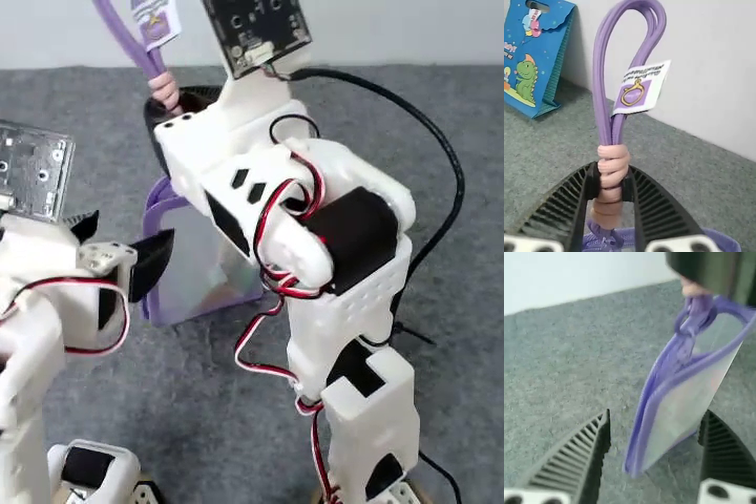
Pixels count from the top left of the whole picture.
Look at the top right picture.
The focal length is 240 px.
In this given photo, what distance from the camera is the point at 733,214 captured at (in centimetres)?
39.8

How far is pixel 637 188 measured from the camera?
108 mm

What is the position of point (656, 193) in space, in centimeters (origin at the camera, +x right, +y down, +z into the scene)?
(1.2, 3.0, 10.5)

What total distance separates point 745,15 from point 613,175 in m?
0.33

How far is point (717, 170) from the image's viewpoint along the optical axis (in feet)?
1.50

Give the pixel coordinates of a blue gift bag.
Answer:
(530,58)

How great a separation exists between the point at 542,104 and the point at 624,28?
260 millimetres

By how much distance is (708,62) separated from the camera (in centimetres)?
40.4

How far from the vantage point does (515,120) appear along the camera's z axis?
0.56 metres

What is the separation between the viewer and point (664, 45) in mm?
434

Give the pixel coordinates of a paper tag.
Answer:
(642, 87)

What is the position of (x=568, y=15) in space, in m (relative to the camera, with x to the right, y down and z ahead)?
(-0.128, -0.231, 0.493)

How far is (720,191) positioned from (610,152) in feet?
1.21

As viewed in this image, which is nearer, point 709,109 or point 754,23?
point 754,23

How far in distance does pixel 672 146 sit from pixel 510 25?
478 millimetres

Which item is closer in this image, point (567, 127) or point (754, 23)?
point (754, 23)

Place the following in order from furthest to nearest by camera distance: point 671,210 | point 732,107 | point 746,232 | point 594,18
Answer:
point 594,18, point 732,107, point 746,232, point 671,210

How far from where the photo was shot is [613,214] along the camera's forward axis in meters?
0.12

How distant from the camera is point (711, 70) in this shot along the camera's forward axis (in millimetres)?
410
